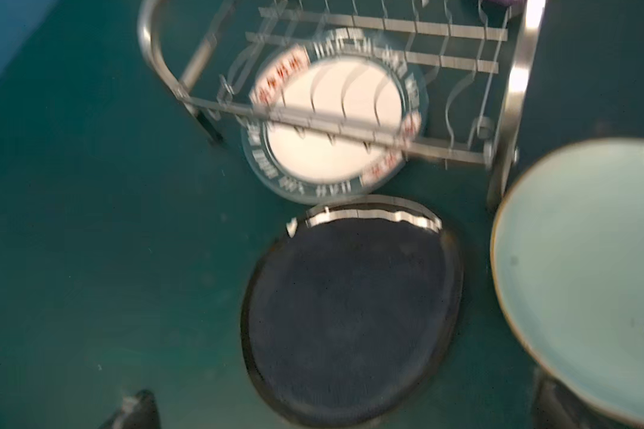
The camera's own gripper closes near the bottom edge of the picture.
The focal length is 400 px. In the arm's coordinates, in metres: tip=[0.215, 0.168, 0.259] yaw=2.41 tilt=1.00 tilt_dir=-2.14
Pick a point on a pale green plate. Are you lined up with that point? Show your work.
Pale green plate: pixel (628, 272)
Spot straight below the gripper: (410, 414)
Error right in the image ≈ 0.172 m
Error up in the image ≈ 0.087 m
Image right, in the arm's axes = (cos(yaw), sin(yaw)) = (cos(2.41), sin(2.41)) = (-0.744, 0.668)
Image up, in the arm's axes = (-sin(yaw), cos(yaw)) = (-0.668, -0.744)
Move = error right × image right + error up × image up = 0.172 × (-0.744, 0.668) + 0.087 × (-0.668, -0.744) = (-0.186, 0.050) m
Goal = tip + move = (0.215, 0.168) + (-0.186, 0.050) = (0.029, 0.218) m
Distance to move = √((-0.186)² + 0.050²) = 0.193 m
Lined up (within 0.02 m)? 0.193 ≥ 0.02, so no
